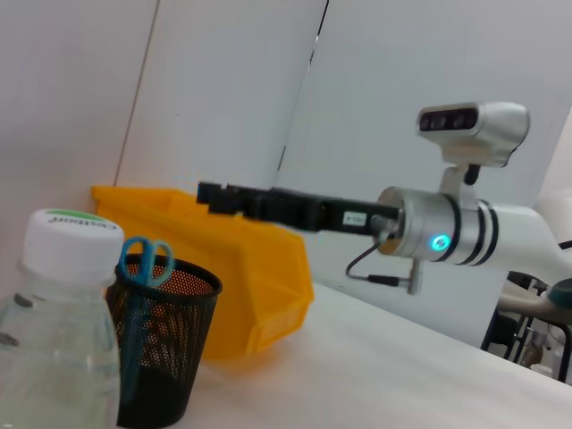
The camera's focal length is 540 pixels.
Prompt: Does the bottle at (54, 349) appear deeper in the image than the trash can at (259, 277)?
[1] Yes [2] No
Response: [2] No

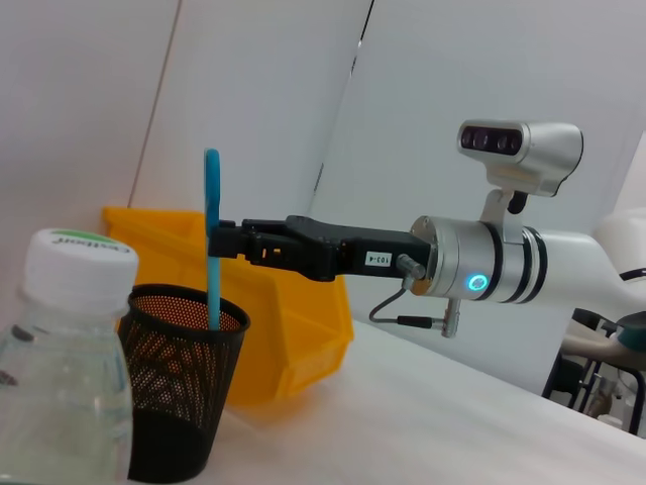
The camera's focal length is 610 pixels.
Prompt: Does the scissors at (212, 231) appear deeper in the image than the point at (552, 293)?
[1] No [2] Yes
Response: [1] No

